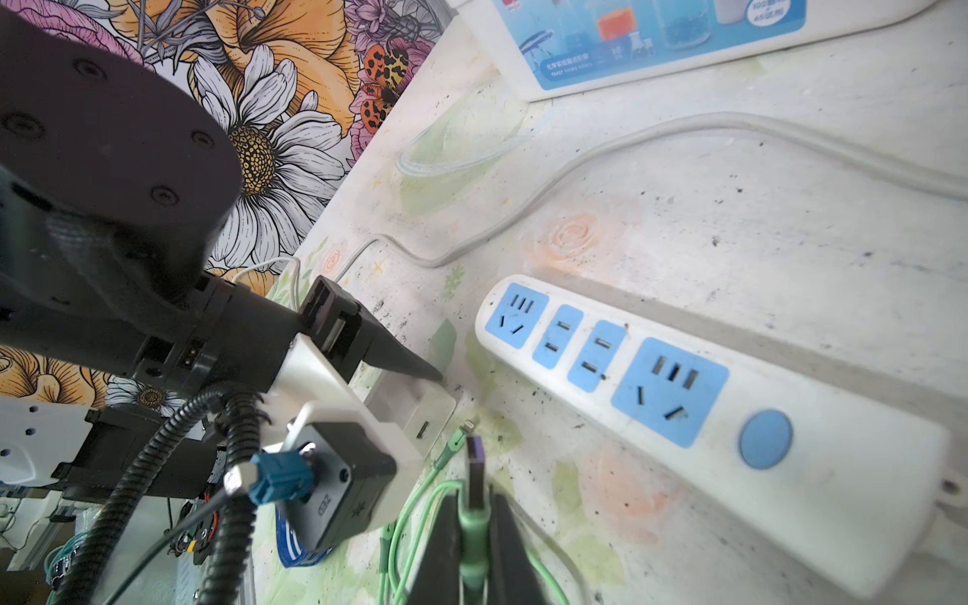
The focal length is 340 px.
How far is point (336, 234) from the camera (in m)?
0.545
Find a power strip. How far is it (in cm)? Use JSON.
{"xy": [818, 463], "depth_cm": 11.0}
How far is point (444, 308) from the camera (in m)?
0.300
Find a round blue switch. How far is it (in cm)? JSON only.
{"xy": [768, 431], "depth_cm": 11.9}
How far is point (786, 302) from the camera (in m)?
0.154
